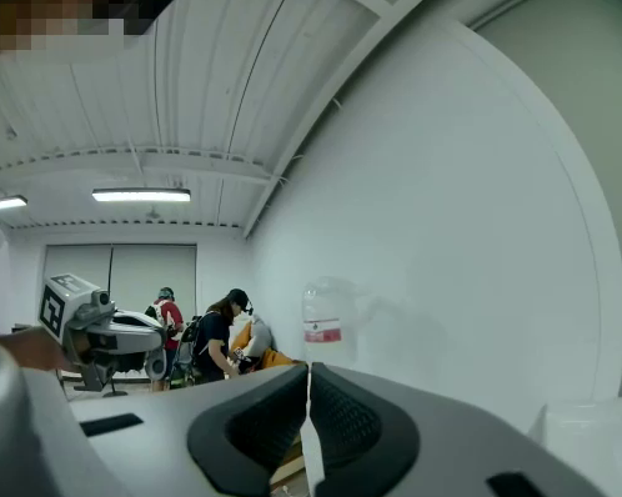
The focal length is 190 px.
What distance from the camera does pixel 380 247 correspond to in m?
0.97

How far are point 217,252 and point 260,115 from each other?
321.8 centimetres

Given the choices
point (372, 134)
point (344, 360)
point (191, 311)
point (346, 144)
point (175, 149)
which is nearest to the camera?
point (344, 360)

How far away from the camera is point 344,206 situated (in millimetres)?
1285

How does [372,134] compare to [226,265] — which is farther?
[226,265]

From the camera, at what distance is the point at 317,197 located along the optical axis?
5.336 ft

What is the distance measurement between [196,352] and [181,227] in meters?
3.57

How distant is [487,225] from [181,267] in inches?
191.22

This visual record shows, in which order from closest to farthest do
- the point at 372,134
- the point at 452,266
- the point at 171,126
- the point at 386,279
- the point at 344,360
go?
the point at 452,266
the point at 344,360
the point at 386,279
the point at 372,134
the point at 171,126

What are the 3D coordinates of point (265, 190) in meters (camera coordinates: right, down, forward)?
(-0.622, -0.804, 2.543)

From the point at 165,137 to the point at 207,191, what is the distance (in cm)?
122.0

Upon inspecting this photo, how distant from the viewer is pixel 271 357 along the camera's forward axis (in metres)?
2.03

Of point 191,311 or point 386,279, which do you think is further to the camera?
point 191,311

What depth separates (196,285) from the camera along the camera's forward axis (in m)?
3.60

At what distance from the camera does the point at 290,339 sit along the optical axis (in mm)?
1991

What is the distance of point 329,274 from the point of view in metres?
1.38

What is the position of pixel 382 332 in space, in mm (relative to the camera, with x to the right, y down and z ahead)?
(373, 430, 872)

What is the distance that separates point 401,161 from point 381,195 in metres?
0.20

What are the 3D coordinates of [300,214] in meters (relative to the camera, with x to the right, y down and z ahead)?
(-0.108, -0.352, 1.927)

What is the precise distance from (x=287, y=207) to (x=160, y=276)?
11.438 ft

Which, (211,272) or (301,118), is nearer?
(301,118)

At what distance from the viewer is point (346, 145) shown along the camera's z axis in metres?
1.30

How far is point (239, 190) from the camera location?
289.3 centimetres
